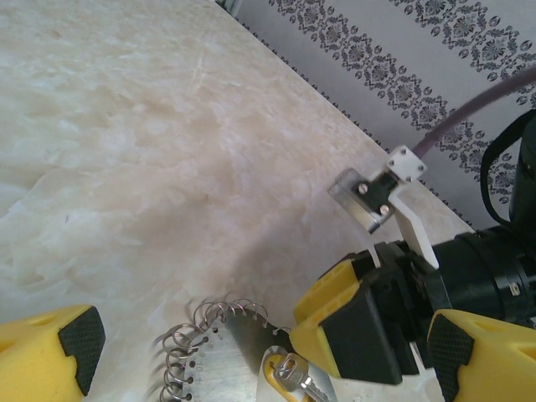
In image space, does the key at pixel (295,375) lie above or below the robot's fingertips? below
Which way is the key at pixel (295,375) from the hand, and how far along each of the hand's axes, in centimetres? 2.3 to the right / 15.2 down / 9.6 forward
